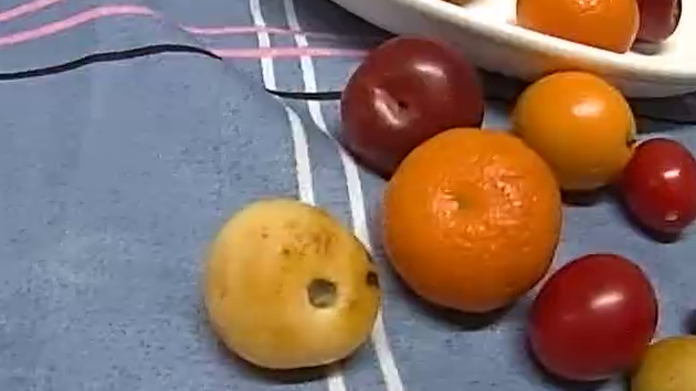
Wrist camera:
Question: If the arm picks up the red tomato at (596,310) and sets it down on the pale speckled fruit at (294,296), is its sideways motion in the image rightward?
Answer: no

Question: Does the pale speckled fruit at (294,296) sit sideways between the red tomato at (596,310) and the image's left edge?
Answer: yes

